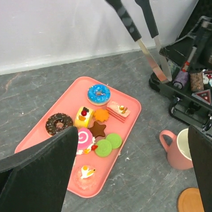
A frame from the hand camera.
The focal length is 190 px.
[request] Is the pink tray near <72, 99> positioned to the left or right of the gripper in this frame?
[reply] Left
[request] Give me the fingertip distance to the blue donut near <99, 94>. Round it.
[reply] Approx. 0.42m
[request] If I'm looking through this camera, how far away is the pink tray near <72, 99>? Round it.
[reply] Approx. 0.55m
